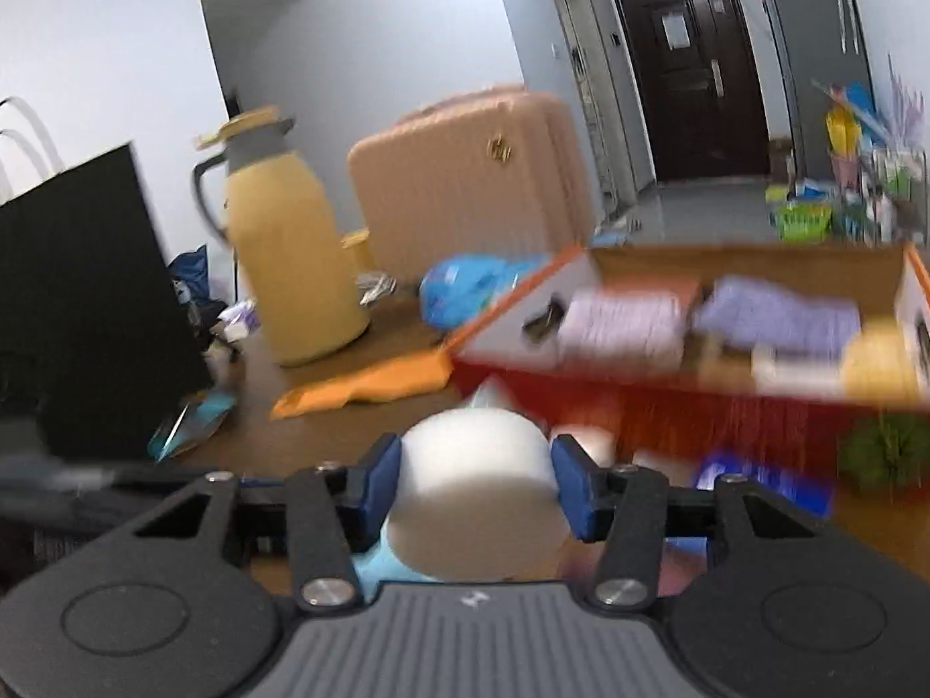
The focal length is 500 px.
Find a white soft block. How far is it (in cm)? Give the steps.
Pixel: (480, 489)
Edges: (396, 493), (556, 493)
Size in pixels = 556 - 396 = 160 px
Actual size ~ 3.9 cm
Depth = focal length * actual size / size in pixels = 500 * 3.9 / 160 = 12.2 cm
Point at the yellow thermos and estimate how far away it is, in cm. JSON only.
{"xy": [295, 261], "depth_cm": 56.5}
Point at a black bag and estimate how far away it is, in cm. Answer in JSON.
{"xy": [68, 301], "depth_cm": 39.1}
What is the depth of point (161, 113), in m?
2.199
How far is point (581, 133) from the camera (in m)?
3.258
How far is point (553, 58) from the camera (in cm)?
289.8
